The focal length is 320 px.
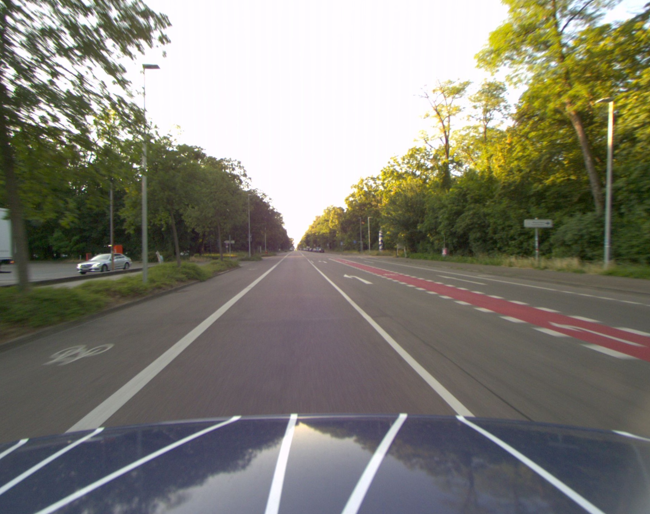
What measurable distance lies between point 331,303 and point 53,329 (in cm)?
662

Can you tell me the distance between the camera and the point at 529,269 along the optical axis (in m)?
22.2

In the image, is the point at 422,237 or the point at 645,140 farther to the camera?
the point at 422,237

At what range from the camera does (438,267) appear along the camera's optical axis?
27540mm

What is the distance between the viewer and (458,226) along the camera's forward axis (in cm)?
3158

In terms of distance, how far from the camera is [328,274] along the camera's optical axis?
1906 cm

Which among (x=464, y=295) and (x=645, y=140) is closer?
(x=464, y=295)

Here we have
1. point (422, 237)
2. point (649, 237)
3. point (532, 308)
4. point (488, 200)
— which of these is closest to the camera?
point (532, 308)

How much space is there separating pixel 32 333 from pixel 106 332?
1.26 m

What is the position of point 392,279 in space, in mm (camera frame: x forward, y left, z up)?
(16657, -3261, -1106)

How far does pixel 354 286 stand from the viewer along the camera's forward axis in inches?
524

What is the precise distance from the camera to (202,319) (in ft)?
24.8

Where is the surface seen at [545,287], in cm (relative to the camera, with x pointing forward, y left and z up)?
(1481, -929, -128)

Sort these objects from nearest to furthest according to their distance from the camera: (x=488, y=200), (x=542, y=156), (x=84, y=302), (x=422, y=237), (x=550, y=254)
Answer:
(x=84, y=302)
(x=550, y=254)
(x=542, y=156)
(x=488, y=200)
(x=422, y=237)

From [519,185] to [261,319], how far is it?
28.4 meters

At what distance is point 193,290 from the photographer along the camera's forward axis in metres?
13.5

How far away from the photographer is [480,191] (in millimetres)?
33113

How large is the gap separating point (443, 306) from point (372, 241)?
6729 cm

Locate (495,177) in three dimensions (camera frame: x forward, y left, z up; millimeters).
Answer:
(37594, -18568, 8834)

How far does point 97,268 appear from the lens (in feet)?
71.4

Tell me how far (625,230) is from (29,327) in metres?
28.2

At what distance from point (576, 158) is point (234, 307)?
2822cm
